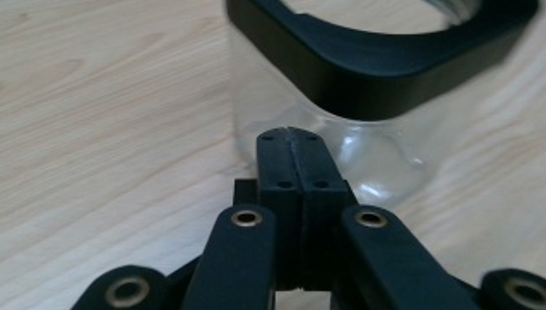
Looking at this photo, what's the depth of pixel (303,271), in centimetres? 8.9 centimetres
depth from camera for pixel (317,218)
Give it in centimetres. 8.6 centimetres
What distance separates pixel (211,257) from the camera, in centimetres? 6.3 centimetres
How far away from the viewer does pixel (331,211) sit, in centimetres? 8.6 centimetres
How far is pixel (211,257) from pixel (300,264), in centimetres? 3.2 centimetres
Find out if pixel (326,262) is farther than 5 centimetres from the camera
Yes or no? Yes
